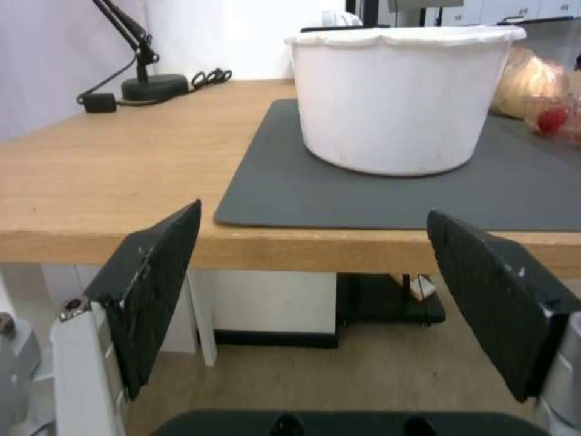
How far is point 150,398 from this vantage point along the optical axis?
102.3 centimetres

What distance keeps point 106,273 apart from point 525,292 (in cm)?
11.4

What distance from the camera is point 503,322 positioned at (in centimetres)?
8.3

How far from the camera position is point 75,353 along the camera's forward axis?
0.065 metres

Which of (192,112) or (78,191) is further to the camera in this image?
(192,112)

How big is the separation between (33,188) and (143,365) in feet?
1.047

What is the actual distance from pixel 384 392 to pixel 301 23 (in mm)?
909

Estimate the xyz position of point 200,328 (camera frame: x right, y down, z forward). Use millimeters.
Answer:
(-335, 308, 1091)

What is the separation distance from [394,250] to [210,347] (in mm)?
1033

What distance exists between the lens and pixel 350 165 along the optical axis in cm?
28.5

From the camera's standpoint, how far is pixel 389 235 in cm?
21.7

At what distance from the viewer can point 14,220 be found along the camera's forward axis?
253 mm

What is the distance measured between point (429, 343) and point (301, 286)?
20.66 inches

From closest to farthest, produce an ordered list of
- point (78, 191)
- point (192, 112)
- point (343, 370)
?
point (78, 191) < point (192, 112) < point (343, 370)

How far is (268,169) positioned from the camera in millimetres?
309

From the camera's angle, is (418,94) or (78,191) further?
(78,191)

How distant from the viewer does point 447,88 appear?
238 millimetres

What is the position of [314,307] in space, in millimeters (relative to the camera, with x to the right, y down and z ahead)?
(91, 251, 1096)

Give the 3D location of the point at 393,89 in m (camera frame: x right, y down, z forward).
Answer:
(0.085, -0.078, 0.240)

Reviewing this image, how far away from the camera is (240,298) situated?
3.649ft

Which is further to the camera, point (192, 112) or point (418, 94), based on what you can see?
point (192, 112)

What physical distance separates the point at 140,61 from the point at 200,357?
822mm

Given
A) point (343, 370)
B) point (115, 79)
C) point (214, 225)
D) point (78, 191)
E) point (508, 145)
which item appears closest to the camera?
point (214, 225)
